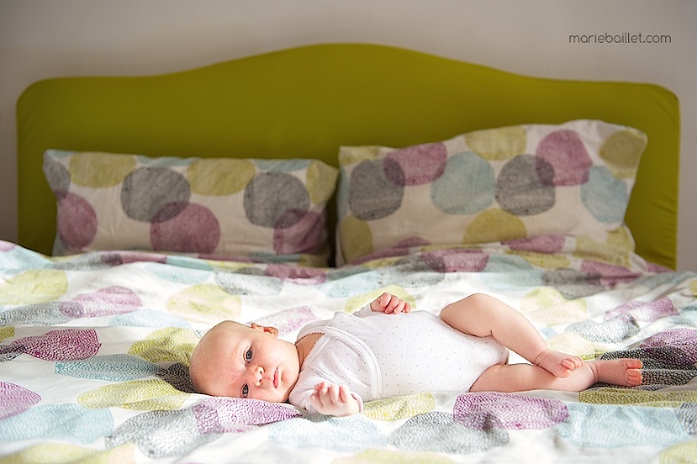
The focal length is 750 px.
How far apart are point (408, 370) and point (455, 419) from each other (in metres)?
0.16

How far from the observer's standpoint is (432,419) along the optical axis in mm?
1081

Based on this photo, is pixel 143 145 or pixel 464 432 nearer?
pixel 464 432

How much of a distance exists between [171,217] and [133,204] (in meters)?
0.13

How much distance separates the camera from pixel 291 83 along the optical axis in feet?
8.17

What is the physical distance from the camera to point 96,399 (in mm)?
1117

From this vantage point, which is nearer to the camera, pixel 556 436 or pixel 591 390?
pixel 556 436

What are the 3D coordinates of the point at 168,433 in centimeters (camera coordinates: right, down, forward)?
(-24, 27, 98)

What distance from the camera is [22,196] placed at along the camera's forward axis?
2.59 metres

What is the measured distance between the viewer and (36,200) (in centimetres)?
258

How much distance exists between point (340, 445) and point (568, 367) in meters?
0.40

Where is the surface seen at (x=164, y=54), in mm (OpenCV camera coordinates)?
(-655, -634, 2662)

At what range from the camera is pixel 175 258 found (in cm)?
195

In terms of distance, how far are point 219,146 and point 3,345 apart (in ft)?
4.09

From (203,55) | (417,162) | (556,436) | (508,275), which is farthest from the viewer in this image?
(203,55)

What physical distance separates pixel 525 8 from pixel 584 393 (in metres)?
1.67

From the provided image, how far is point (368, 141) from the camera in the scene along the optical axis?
8.07 ft

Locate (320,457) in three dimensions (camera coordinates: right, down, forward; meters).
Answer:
(-0.03, 0.28, 0.94)

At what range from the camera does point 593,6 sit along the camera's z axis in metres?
2.48

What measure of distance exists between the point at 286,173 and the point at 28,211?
0.98 m

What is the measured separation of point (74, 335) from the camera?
1.41 metres

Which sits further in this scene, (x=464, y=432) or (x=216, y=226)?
(x=216, y=226)

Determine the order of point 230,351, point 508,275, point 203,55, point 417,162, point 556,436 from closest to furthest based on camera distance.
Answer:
1. point 556,436
2. point 230,351
3. point 508,275
4. point 417,162
5. point 203,55
